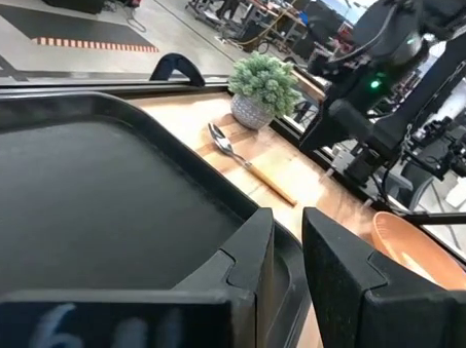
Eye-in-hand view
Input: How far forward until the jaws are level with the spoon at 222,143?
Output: Around 42.7 cm.
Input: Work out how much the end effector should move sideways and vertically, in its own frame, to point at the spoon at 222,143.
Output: Left 7.3 cm, down 9.5 cm.
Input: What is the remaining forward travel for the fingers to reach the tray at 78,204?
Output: Around 17.0 cm.
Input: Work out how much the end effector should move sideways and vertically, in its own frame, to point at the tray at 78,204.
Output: Left 17.4 cm, down 7.9 cm.
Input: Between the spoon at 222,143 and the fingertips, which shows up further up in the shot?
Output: The spoon at 222,143.
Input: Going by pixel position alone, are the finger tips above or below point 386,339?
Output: Above.
